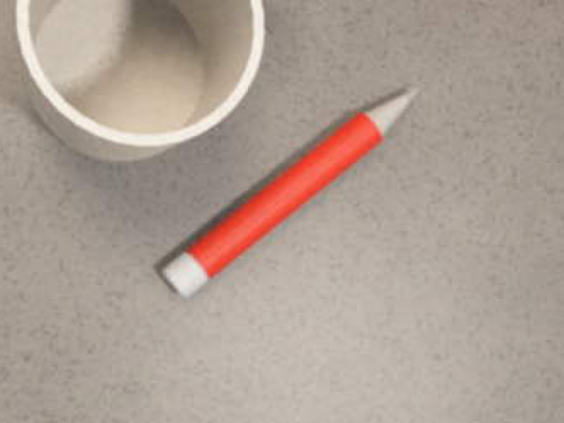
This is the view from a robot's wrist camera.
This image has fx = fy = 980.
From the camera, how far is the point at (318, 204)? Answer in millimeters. 425
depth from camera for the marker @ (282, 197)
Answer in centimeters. 40.6
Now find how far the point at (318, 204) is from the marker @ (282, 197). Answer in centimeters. 2.5
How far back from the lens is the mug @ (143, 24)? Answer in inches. 15.9
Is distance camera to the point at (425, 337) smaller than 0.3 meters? nope
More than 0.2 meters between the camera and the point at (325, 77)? yep
